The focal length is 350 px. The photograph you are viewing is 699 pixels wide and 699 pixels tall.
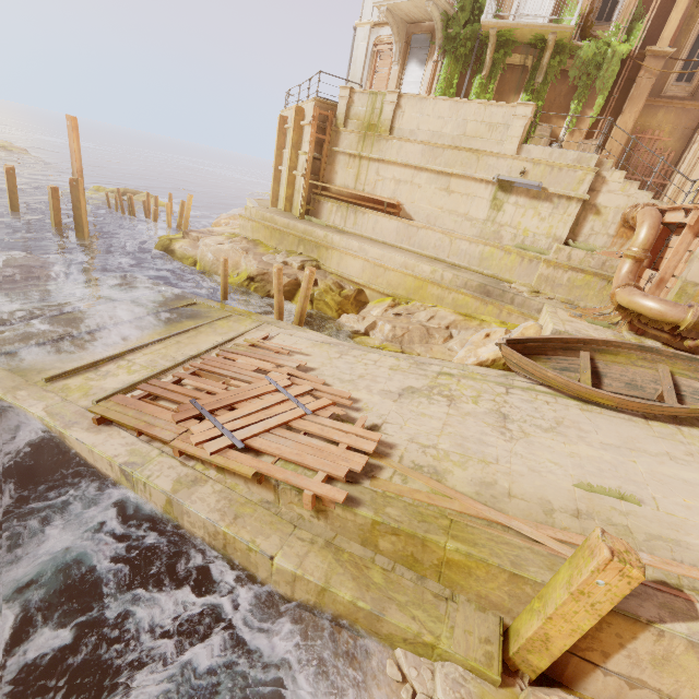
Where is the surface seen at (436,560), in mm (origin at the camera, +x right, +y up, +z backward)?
(1153, -2806, -4641)

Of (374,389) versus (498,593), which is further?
(374,389)

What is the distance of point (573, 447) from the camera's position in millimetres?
6457

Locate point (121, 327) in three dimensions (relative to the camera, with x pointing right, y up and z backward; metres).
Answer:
(-6.68, 0.66, -10.25)

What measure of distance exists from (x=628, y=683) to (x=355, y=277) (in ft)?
42.7

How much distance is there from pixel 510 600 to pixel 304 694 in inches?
108

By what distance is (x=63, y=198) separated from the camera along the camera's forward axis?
25.6m

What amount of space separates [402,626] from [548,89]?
67.7 ft

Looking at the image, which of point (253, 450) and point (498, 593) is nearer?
point (498, 593)

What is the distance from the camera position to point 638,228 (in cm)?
977

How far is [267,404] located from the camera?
6.90 metres

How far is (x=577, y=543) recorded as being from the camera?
14.8 feet

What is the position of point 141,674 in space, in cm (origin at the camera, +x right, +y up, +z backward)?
(-260, -406, -436)

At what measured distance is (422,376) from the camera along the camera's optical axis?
29.4 feet

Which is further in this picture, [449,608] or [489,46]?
[489,46]

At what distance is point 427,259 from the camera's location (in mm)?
14258

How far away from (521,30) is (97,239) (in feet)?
76.6

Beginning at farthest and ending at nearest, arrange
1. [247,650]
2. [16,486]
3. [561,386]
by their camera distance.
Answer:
1. [561,386]
2. [16,486]
3. [247,650]

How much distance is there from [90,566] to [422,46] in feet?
76.0

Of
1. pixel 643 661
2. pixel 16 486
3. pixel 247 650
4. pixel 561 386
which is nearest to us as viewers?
pixel 643 661

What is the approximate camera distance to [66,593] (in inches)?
193

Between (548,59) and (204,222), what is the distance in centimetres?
2682

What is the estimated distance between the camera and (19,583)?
4.86 m
